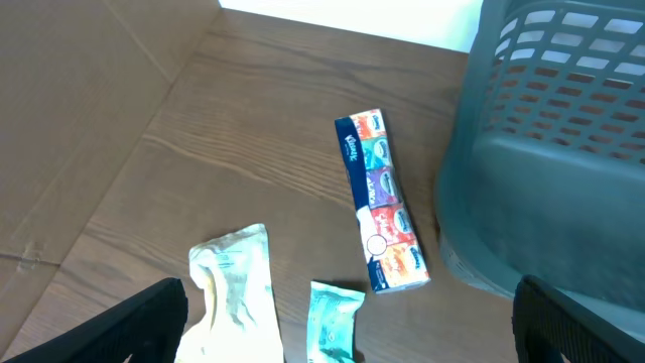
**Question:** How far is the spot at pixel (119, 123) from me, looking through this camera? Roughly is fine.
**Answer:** Around 57 cm.

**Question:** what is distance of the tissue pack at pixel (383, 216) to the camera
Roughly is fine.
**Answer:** I'd say 45 cm.

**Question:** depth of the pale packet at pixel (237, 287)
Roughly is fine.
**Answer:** Depth: 47 cm.

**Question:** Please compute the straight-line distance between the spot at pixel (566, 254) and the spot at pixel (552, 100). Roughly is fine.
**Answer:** roughly 20 cm

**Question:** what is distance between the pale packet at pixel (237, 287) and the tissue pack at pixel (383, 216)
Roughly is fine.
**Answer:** About 23 cm, straight-line.

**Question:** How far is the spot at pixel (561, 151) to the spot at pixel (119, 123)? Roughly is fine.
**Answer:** Around 71 cm.

